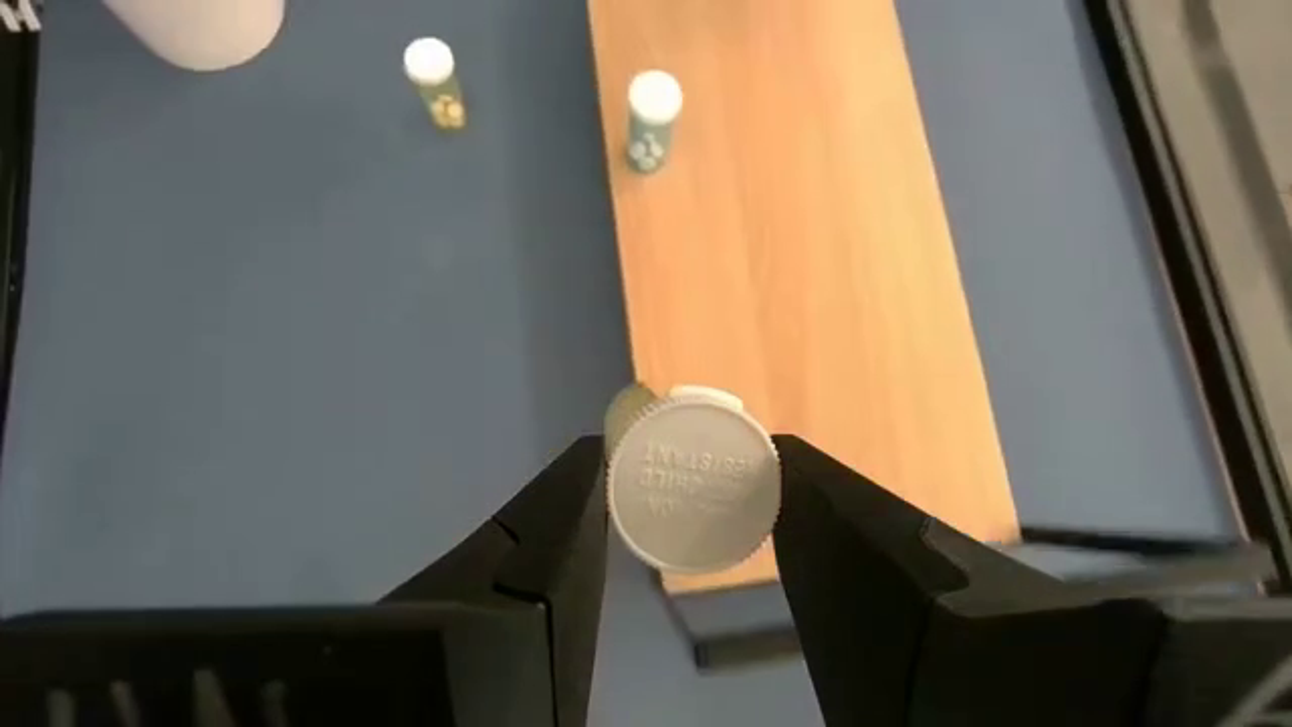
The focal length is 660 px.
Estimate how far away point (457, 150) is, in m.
0.425
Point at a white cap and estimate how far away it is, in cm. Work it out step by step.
Position in the image: (653, 89)
Edge pixels: (628, 97), (681, 97)
Apparent size = 681 - 628 = 53 px
Physical size ≈ 2.6 cm
Distance from the camera = focal length × physical size / apparent size = 660 × 2.6 / 53 = 32.4 cm
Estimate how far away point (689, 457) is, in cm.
9.8
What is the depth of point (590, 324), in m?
0.407
